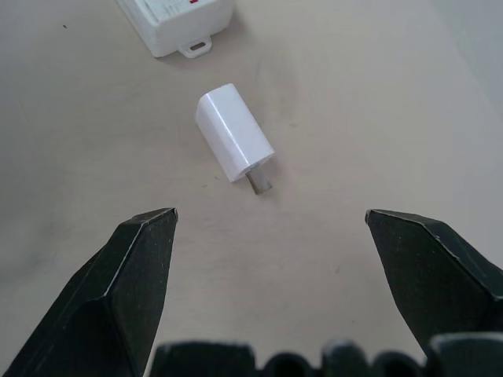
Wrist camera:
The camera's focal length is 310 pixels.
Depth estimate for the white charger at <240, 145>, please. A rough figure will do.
approx. 16 cm

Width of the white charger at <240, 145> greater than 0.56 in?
yes

